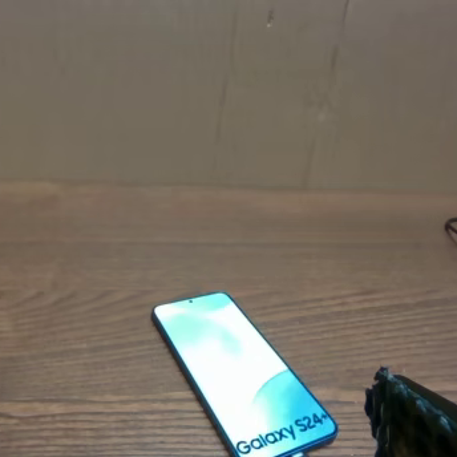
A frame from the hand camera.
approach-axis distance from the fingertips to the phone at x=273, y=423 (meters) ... 0.128
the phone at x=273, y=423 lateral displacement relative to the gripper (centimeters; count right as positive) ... +6.6
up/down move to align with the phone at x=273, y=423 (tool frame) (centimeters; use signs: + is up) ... -15.7
